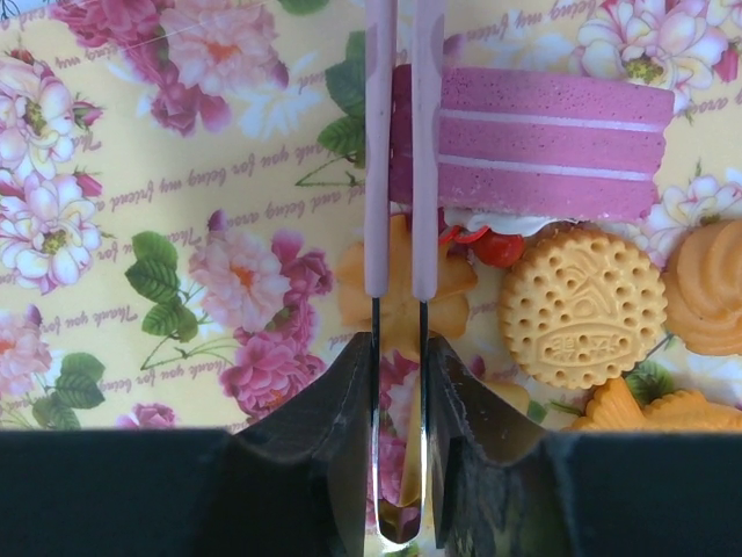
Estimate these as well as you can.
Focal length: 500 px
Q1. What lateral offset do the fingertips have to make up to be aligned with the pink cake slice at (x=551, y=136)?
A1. 3.6 cm to the right

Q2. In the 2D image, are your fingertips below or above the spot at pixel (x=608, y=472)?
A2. above

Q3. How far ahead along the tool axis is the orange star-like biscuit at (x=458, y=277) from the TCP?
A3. approximately 1.4 cm

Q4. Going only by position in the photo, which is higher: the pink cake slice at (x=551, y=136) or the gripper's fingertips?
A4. the pink cake slice at (x=551, y=136)

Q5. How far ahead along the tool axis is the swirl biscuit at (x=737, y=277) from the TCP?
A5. approximately 0.7 cm

